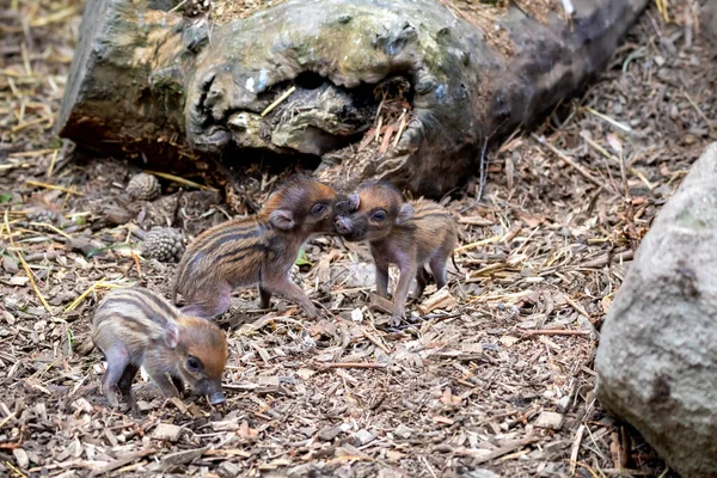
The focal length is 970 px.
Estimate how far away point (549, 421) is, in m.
5.611
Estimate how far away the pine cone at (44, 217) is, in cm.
894.5
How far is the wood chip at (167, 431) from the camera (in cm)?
558.6
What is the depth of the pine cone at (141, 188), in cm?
925.8
